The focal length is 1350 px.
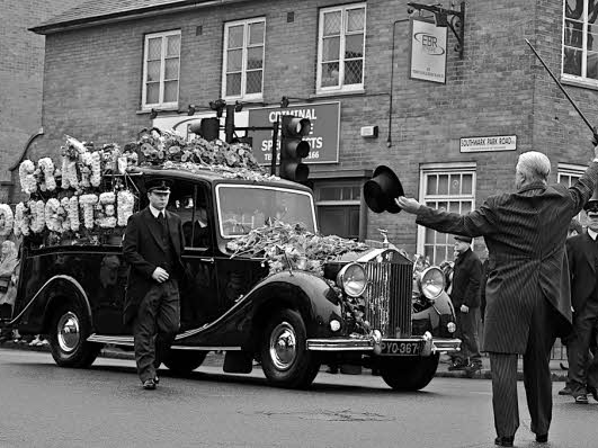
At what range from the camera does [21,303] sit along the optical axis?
54.4 feet

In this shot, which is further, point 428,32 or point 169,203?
point 428,32

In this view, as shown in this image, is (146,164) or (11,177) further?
(11,177)

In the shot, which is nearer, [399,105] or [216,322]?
[216,322]

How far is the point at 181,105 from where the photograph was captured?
96.0ft

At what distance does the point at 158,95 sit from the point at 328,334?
57.8ft

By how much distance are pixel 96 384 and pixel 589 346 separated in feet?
16.1

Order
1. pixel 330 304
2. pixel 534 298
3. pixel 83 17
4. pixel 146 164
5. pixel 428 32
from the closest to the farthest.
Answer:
pixel 534 298 < pixel 330 304 < pixel 146 164 < pixel 428 32 < pixel 83 17

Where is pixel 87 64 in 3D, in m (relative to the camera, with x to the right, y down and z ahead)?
(-4.97, -3.74, 31.75)

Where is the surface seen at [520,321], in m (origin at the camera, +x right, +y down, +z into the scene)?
(1.47, 0.64, 8.92)

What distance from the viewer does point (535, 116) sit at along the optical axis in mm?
23082

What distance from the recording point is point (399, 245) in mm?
24995

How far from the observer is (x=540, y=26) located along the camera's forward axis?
23.3 metres

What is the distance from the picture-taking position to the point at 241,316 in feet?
45.7

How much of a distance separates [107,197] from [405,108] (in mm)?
10436

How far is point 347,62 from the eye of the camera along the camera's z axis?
26107 millimetres

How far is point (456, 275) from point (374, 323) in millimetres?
5028

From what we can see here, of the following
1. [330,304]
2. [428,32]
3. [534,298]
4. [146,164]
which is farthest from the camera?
[428,32]

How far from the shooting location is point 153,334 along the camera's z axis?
13106mm

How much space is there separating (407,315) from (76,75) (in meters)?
19.9

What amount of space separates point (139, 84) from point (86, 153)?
14.4m

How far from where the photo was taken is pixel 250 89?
28.0 m

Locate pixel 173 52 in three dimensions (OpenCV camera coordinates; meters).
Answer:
(-2.75, -3.77, 29.68)
